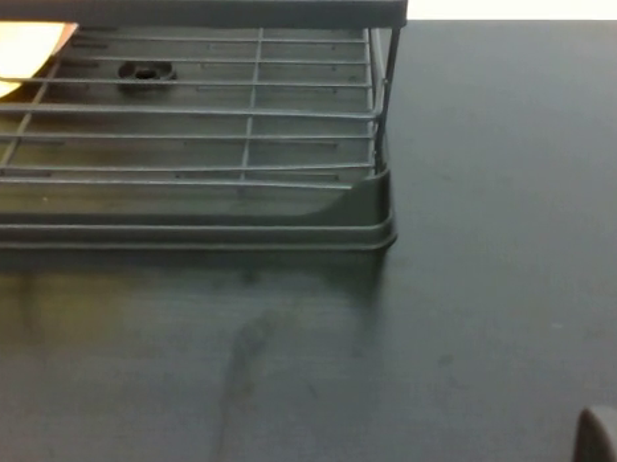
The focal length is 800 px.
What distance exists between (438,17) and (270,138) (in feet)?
0.801

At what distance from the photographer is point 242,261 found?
412 mm

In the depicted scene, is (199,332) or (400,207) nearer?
(199,332)

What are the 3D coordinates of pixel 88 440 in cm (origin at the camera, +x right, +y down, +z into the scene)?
(-9.1, 8.7, 33.3)

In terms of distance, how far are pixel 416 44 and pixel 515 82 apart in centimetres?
7.8

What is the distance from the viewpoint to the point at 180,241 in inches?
16.58

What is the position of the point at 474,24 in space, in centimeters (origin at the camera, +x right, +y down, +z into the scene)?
(12.2, -15.2, 59.7)

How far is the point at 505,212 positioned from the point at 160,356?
0.206 m

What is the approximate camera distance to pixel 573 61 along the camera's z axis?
1.859ft

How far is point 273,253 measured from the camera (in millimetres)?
417

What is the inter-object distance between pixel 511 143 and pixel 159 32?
25.7cm

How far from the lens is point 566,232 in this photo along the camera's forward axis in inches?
17.20

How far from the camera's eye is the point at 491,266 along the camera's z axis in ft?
1.363

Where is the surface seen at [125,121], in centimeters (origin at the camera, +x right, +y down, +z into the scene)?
(-11.2, -6.7, 49.5)

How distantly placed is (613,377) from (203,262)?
8.05 inches

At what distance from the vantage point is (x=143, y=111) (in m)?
0.490

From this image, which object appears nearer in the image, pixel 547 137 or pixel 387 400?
pixel 387 400

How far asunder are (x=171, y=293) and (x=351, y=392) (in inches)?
4.08

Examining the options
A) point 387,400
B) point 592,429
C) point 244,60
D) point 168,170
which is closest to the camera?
point 592,429

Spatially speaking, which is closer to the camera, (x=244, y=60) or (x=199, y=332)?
(x=199, y=332)

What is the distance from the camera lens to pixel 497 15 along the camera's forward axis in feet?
2.174

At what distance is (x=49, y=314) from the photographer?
381 mm

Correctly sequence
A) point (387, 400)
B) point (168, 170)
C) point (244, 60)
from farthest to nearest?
point (244, 60), point (168, 170), point (387, 400)
